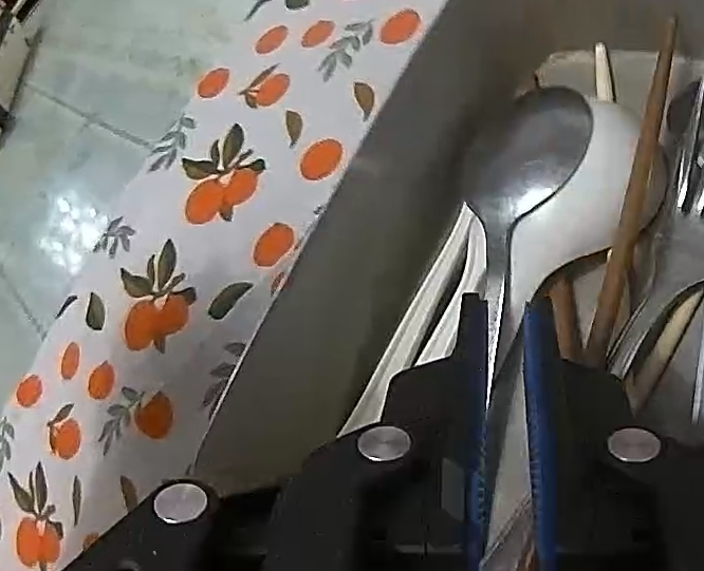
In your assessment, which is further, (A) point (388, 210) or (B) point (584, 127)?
(A) point (388, 210)

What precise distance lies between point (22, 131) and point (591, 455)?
57.7cm

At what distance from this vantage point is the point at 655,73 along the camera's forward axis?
17.9 cm

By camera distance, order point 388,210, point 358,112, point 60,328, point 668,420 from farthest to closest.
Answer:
point 60,328 > point 358,112 > point 388,210 > point 668,420

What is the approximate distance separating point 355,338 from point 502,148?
76 millimetres

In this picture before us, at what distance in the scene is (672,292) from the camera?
6.60 inches

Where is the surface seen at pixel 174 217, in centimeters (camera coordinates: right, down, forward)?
(-9.0, -3.1, 32.1)

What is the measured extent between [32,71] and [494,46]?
55.9 cm

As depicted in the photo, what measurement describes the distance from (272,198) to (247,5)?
0.17 meters

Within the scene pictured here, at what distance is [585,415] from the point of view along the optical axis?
8.9 cm

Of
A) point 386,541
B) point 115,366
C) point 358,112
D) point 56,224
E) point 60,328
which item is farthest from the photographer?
point 56,224

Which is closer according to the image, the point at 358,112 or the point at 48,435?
the point at 358,112

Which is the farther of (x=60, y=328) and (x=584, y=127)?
(x=60, y=328)

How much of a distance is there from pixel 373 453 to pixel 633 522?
0.03 meters

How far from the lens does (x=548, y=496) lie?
0.255 feet

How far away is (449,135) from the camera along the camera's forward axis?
0.21 meters

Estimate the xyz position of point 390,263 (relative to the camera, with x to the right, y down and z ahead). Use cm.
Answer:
(1.2, -0.7, 20.8)

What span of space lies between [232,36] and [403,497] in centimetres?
35.8

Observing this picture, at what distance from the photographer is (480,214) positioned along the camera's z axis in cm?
19.1

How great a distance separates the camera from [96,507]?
0.897 ft

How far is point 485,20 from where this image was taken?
0.20 meters

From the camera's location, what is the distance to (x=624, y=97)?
0.20m

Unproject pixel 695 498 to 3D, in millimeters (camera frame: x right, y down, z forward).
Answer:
(39, 28, 68)
